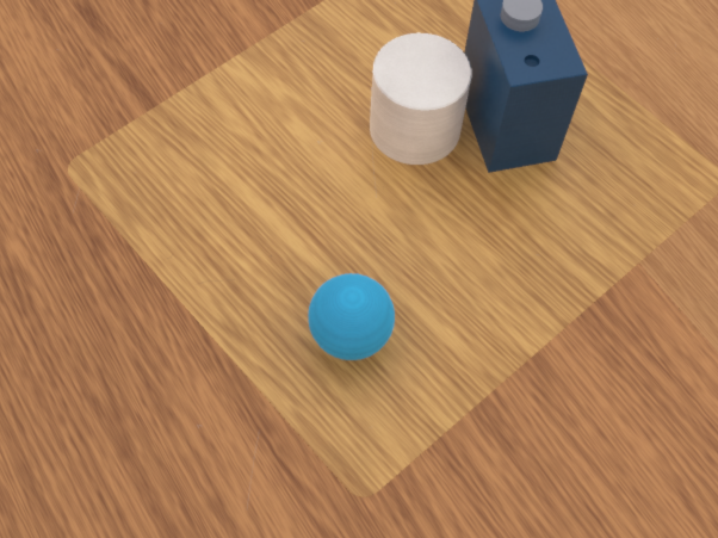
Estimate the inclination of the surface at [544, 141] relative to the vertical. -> 0°.
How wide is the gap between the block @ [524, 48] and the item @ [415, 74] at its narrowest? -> 0.6 centimeters.
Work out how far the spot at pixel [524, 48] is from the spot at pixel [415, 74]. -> 5.8 centimeters.
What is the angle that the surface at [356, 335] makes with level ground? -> 52°.
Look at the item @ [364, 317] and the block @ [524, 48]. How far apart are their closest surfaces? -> 10.6 centimeters.
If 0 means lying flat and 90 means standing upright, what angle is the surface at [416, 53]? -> 0°.
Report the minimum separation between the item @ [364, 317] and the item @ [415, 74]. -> 9.0 centimeters.
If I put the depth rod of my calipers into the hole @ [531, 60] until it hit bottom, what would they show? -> 0.3 centimeters.
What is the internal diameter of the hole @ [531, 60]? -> 0.8 centimeters.
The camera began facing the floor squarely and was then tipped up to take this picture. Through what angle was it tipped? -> 29°.
